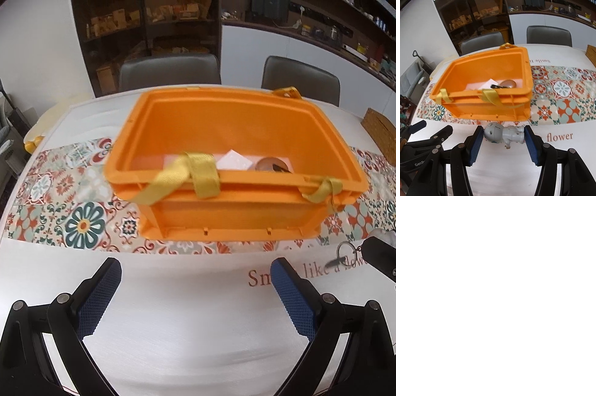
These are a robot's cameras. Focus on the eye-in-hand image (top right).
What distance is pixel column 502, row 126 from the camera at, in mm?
Estimated at 109 mm.
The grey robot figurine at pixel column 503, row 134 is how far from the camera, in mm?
It's roughly 100 mm from the lens.
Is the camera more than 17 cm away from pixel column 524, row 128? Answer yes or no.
No.
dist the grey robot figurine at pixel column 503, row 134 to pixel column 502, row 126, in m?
Looks like 0.011 m.
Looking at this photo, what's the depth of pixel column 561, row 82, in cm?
32.0 cm, roughly.
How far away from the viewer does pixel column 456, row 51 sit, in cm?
Its depth is about 121.7 cm.
